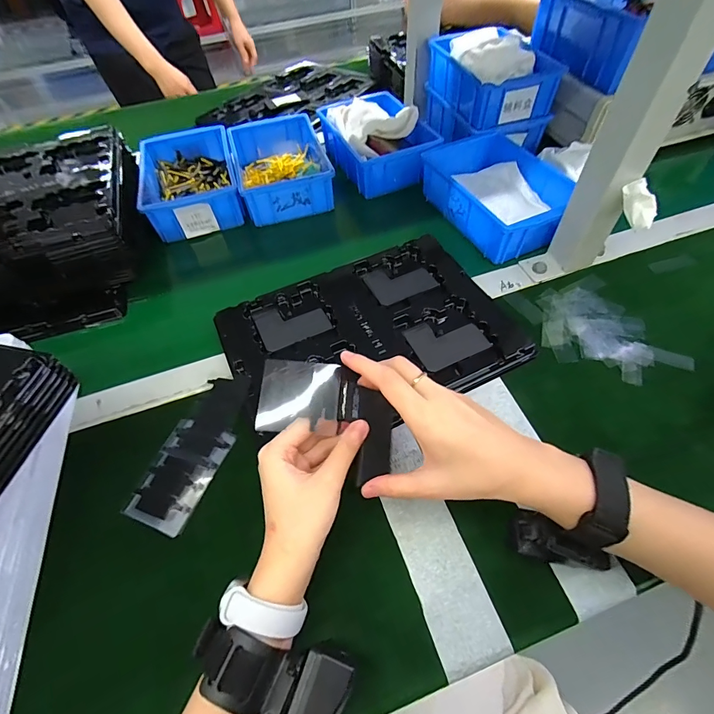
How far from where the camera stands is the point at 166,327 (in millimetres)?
632

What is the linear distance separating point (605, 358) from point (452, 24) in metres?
0.954

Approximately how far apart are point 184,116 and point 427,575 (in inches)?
36.32

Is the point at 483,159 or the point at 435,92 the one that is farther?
the point at 435,92

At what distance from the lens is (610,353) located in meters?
0.423

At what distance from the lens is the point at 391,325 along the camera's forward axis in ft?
1.421

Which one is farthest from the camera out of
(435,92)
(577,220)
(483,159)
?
(435,92)

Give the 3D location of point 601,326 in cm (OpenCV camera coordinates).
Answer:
(27.9, -3.5, 44.5)

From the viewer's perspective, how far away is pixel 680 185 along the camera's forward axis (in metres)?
0.798

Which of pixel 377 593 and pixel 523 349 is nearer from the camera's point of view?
pixel 377 593

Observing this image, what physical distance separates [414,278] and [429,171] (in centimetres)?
18.8

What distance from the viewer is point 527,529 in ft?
0.984

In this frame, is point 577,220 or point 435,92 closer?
point 577,220

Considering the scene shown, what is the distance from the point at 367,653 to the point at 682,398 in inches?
14.92

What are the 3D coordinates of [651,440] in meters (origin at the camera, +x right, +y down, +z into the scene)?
(0.285, 0.081, 0.378)

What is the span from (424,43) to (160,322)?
0.637 m

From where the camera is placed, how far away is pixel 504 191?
57.5 centimetres

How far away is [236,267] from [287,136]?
9.66 inches

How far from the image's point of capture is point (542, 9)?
61.0cm

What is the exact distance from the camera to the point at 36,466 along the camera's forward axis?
1.164 feet

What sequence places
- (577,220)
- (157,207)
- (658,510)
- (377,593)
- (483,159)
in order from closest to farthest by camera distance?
(658,510), (377,593), (577,220), (157,207), (483,159)

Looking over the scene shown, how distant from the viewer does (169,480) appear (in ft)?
1.206

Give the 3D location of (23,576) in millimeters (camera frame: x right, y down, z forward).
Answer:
(-270, 178, 316)
